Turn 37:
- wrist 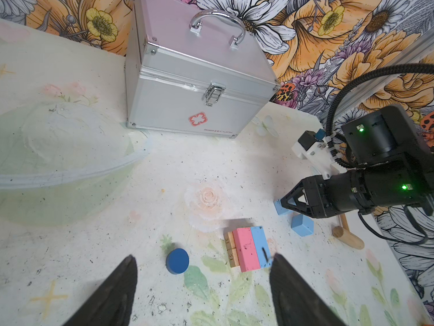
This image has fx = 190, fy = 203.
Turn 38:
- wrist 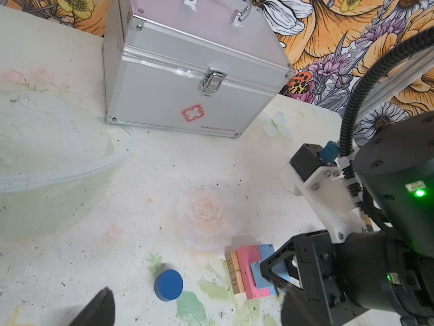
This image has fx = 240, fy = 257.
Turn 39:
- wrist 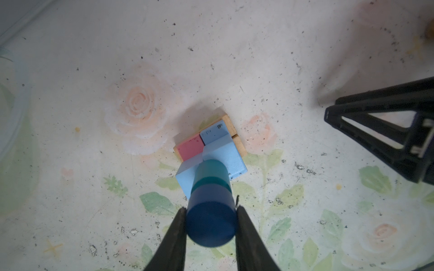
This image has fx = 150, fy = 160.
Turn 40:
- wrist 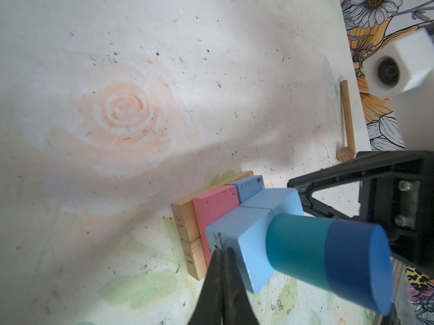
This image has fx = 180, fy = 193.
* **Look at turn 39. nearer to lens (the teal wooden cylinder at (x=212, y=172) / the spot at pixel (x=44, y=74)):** The teal wooden cylinder at (x=212, y=172)
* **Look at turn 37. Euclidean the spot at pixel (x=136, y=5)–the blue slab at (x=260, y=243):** 420 mm
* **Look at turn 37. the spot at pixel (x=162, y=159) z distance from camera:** 355 mm
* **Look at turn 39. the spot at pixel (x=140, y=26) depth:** 173 mm
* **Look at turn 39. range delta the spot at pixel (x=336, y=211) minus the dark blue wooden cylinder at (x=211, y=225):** 125 mm
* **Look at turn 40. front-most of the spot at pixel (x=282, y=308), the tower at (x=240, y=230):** The tower at (x=240, y=230)
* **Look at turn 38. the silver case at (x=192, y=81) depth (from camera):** 330 mm
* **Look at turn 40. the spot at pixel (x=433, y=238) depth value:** 102 mm
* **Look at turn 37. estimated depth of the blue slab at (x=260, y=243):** 342 mm
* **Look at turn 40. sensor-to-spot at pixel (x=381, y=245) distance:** 72 mm
